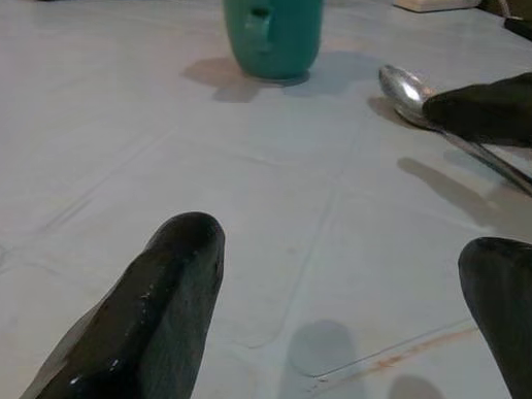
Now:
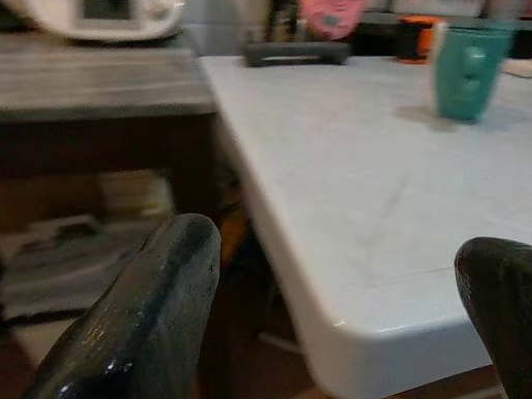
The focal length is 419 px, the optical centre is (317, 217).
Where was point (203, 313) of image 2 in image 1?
on the gripper
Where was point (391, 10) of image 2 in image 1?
out of view
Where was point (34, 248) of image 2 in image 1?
out of view
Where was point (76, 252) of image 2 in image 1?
out of view
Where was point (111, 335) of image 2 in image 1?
on the gripper
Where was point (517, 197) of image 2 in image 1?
[261, 240]
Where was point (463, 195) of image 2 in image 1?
hidden
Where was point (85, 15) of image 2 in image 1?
out of view
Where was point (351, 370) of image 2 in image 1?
out of view
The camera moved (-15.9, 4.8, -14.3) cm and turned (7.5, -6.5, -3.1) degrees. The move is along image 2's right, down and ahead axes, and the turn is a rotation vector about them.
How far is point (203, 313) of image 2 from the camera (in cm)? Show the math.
Same point in image 1: it moves with the camera, so can't triangulate
Depth: about 8.8 cm
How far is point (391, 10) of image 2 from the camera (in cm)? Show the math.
Same point in image 1: out of view, so can't triangulate
Depth: about 91.0 cm
